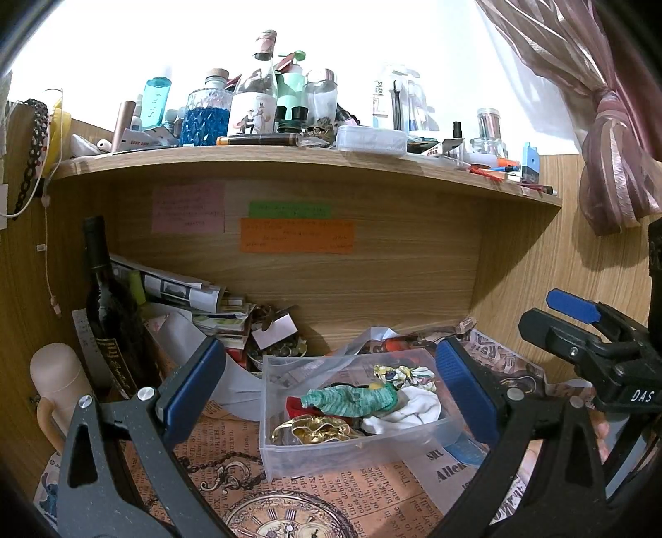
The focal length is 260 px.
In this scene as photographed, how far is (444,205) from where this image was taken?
48.7cm

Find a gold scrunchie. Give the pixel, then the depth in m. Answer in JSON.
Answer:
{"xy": [317, 428], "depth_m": 0.212}

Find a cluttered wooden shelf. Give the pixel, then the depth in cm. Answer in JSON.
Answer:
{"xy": [290, 159], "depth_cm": 21.1}

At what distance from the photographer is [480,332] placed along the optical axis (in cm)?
52.1

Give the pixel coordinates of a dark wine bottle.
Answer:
(110,315)

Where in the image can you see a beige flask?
(58, 381)

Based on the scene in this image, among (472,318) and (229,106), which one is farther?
(472,318)

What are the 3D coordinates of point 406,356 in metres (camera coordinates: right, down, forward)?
(0.124, 0.146, 0.388)

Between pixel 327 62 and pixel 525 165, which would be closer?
pixel 525 165

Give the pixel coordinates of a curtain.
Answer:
[608,124]

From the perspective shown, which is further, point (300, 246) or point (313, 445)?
point (300, 246)

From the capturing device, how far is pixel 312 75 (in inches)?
11.29

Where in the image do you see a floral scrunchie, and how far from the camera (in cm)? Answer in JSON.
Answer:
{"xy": [408, 375], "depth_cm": 29.7}

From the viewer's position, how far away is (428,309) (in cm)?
54.9

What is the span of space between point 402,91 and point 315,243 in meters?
0.330

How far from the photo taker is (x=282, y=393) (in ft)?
1.167

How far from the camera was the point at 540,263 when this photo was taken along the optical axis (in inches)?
14.00

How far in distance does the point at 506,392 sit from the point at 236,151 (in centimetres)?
24.4

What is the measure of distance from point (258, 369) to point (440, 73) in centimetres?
72.7

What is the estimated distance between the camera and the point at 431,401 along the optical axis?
26.7 cm

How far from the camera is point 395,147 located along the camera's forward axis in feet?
0.684

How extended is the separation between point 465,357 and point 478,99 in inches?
24.86

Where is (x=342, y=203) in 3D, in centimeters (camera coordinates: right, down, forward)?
(2.1, -11.4, 44.8)
